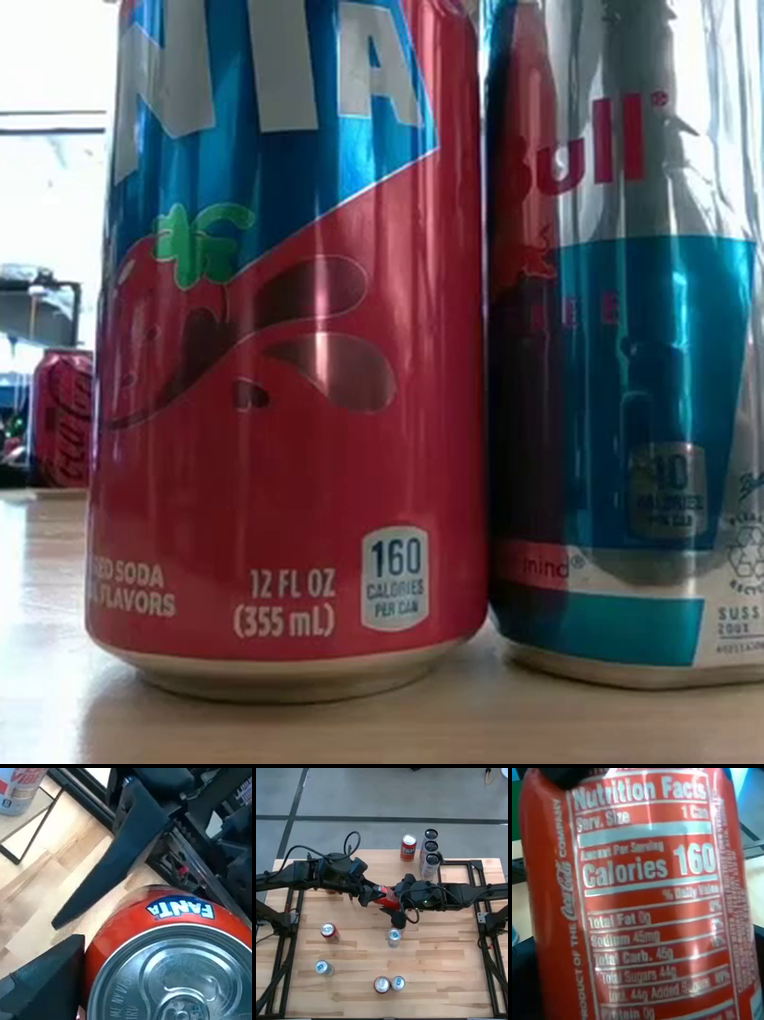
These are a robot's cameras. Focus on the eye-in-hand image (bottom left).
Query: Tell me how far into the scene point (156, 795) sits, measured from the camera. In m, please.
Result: Looks like 0.160 meters.
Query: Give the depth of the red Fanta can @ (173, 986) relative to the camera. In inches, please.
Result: Its depth is about 3.5 inches.
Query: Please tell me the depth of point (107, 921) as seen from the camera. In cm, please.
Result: Depth: 10.3 centimeters.
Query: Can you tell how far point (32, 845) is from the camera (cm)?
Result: About 53.9 centimeters.
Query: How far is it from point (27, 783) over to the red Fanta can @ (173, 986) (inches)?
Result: About 11.5 inches.
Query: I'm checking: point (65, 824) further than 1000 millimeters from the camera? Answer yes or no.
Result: no
